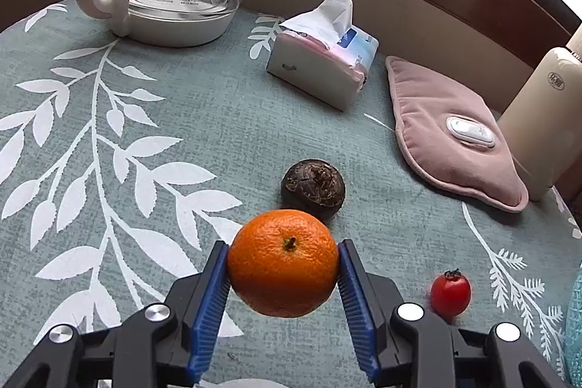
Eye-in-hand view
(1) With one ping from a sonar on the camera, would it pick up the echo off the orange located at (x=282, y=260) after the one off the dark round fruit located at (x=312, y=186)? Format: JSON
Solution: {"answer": "no"}
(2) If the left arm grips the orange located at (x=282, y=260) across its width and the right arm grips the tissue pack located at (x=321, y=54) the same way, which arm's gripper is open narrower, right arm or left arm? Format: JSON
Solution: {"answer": "left arm"}
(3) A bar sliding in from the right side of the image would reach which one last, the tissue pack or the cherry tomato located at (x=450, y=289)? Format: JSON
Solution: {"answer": "the tissue pack"}
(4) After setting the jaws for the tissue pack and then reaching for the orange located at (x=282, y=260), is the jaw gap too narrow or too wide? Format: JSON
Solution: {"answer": "too wide"}
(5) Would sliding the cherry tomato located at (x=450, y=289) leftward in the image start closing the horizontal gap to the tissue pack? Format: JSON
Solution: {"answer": "yes"}
